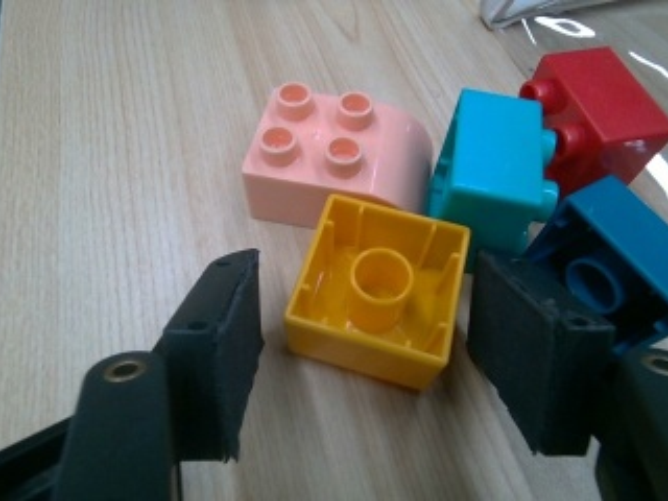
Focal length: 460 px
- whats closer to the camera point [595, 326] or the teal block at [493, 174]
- point [595, 326]
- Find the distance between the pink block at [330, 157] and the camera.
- 10.7 cm
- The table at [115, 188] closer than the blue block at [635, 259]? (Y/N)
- N
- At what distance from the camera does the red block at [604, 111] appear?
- 10.6 cm
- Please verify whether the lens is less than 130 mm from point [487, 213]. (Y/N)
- Y
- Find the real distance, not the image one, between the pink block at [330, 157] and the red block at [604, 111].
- 6.4 cm
